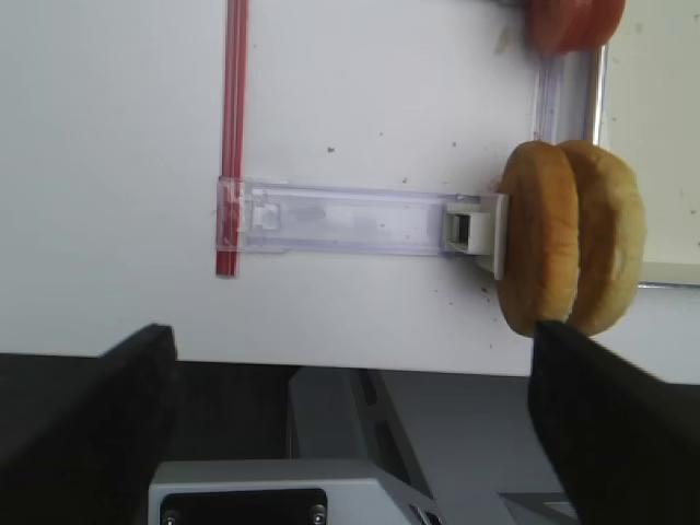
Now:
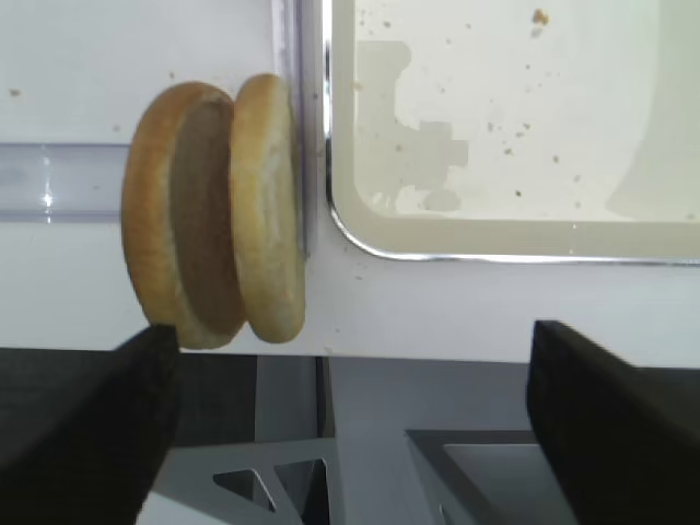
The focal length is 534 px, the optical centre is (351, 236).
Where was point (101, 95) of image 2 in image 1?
[399, 155]
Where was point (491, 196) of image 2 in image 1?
[680, 244]
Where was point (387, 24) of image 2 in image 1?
[614, 119]
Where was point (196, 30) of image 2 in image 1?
[478, 112]
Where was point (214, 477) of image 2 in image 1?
[409, 504]
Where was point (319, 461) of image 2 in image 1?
[436, 518]
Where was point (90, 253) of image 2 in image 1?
[363, 279]
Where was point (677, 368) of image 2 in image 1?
out of view
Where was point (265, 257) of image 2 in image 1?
[638, 252]
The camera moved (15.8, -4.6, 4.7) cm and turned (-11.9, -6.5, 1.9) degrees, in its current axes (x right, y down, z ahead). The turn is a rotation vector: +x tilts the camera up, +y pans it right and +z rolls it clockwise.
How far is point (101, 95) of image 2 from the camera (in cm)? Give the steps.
Match in image 1: (399, 155)
Lens distortion: small
With the camera's turn undone = (399, 155) rotated by (11.9, 6.5, -1.9) degrees = (461, 31)
Shift in x = 461 - 101 = 360 px
Pixels from centre = 461 - 351 = 110 px
Depth = (focal length * move right - pixels from centre * move ahead) / shift = (534 * 15.8 - 110 * 4.7) / 360 = (8437.2 - 517) / 360 = 7920.2 / 360 = 22.0 cm
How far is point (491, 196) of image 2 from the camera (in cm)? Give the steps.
Match in image 1: (680, 244)
Lens distortion: small
With the camera's turn undone = (680, 244) rotated by (11.9, 6.5, -1.9) degrees = (777, 114)
Shift in x = 777 - 491 = 286 px
Pixels from centre = 777 - 351 = 426 px
Depth = (focal length * move right - pixels from centre * move ahead) / shift = (534 * 15.8 - 426 * 4.7) / 286 = (8437.2 - 2002.2) / 286 = 6435 / 286 = 22.5 cm
